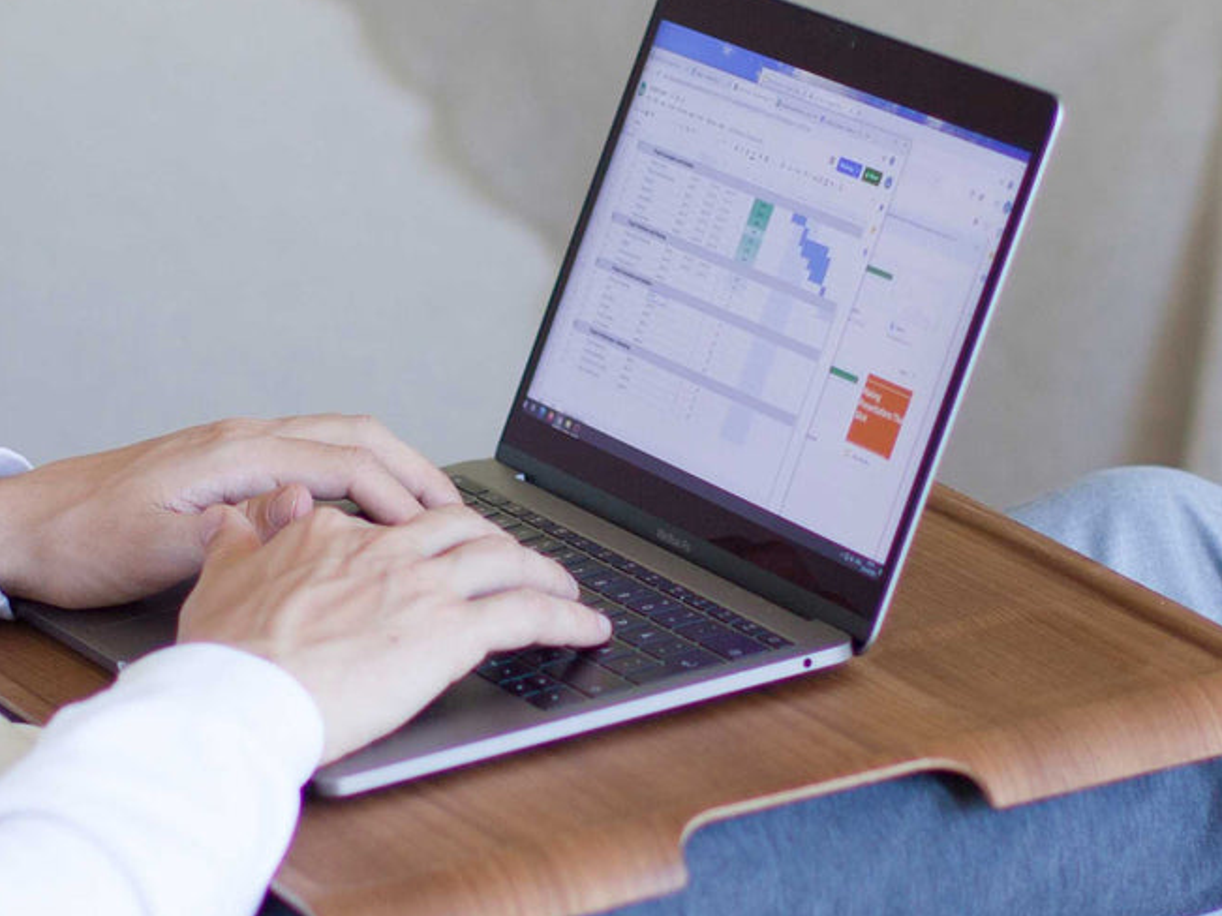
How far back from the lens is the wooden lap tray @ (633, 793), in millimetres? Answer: 1389 millimetres
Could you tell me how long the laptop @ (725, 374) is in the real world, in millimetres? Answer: 362 millimetres
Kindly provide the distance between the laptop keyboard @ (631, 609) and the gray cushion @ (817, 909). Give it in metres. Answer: 0.180 metres
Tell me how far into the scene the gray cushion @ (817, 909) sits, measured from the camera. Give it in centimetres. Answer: 140.2 centimetres
